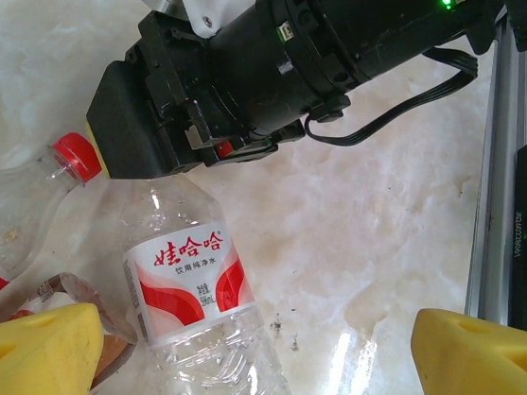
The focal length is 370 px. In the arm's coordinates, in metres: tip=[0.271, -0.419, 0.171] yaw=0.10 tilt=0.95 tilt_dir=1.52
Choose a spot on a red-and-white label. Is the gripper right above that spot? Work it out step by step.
Red-and-white label: at (188, 282)
Where the gripper would land: (214, 352)
Offset right in the image ≈ -0.015 m
Offset up in the image ≈ 0.031 m
Image right, in the arm's axes = (cos(yaw), sin(yaw)) = (cos(0.10), sin(0.10)) = (0.995, 0.100)
Image up, in the arm's axes = (-sin(yaw), cos(yaw)) = (-0.100, 0.995)
Move = offset right × image right + offset up × image up = -0.015 × (0.995, 0.100) + 0.031 × (-0.100, 0.995) = (-0.018, 0.029) m
Target = tip + move = (0.271, -0.419) + (-0.018, 0.029) = (0.253, -0.390) m
Distance to move = √((-0.018)² + 0.029²) = 0.034 m
Lined up (within 0.02 m)? 0.034 ≥ 0.02, so no
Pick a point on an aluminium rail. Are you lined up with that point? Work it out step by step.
Aluminium rail: at (492, 167)
Where the gripper would land: (214, 352)
Offset right in the image ≈ 0.252 m
Offset up in the image ≈ 0.165 m
Image right, in the arm's axes = (cos(yaw), sin(yaw)) = (cos(0.10), sin(0.10)) = (0.995, 0.100)
Image up, in the arm's axes = (-sin(yaw), cos(yaw)) = (-0.100, 0.995)
Move = offset right × image right + offset up × image up = 0.252 × (0.995, 0.100) + 0.165 × (-0.100, 0.995) = (0.234, 0.189) m
Target = tip + move = (0.271, -0.419) + (0.234, 0.189) = (0.505, -0.230) m
Distance to move = √(0.234² + 0.189²) = 0.301 m
Lined up (within 0.02 m)? 0.301 ≥ 0.02, so no
